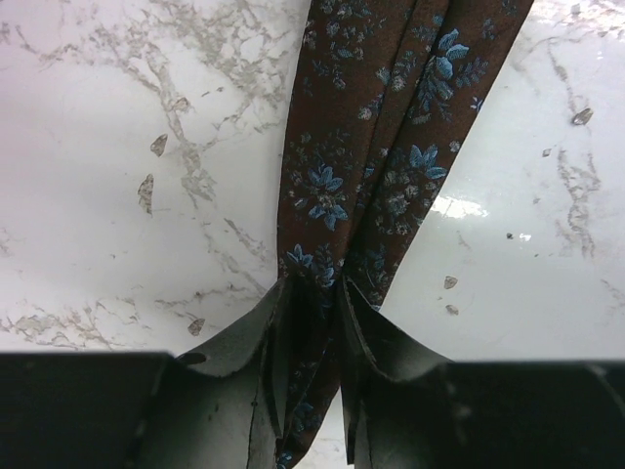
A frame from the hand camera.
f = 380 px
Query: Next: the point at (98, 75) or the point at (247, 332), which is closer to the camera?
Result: The closer one is the point at (247, 332).
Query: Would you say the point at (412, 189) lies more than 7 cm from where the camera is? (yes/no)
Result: Yes
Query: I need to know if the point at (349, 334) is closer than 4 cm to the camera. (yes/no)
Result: No
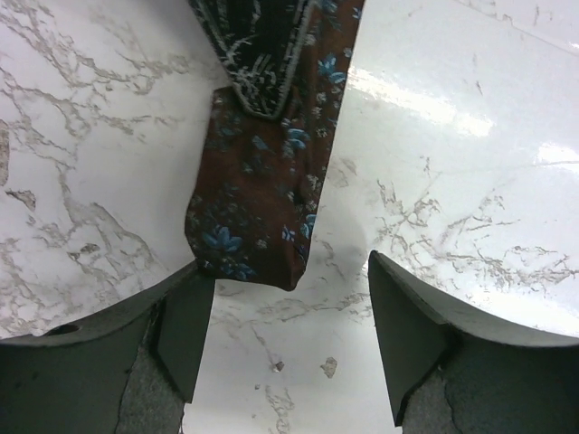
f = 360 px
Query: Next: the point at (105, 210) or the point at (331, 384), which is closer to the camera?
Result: The closer one is the point at (105, 210).
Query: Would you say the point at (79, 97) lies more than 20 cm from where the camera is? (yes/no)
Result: No
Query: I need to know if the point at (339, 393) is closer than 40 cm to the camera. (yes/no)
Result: Yes
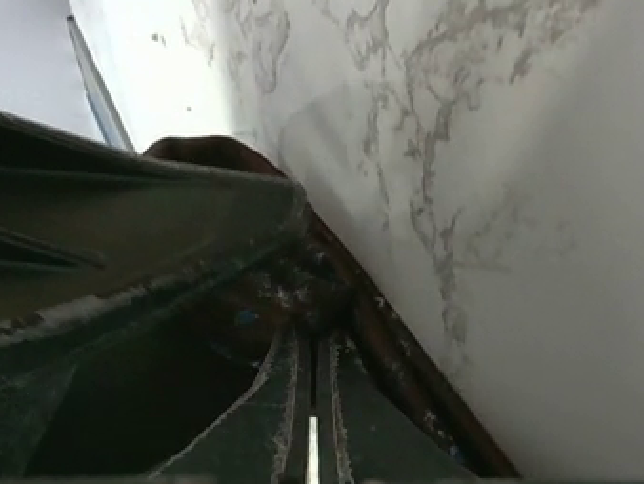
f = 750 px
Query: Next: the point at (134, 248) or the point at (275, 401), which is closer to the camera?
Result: The closer one is the point at (275, 401).
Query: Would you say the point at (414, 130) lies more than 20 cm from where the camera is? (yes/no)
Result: No
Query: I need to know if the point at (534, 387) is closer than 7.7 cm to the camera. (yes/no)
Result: No
